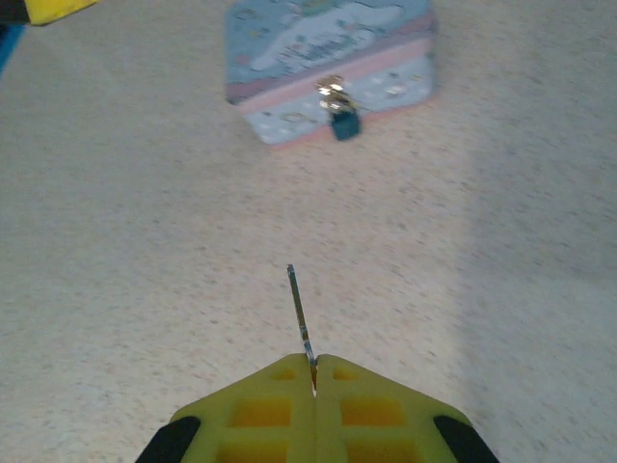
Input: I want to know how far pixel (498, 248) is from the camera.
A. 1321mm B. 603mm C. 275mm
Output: C. 275mm
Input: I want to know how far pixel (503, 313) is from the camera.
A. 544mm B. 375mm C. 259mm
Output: C. 259mm
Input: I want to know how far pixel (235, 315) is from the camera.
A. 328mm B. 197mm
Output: A. 328mm
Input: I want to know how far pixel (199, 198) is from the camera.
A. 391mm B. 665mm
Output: A. 391mm
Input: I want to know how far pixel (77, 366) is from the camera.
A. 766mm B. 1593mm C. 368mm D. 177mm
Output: C. 368mm
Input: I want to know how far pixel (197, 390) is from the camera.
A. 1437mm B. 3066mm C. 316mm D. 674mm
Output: C. 316mm
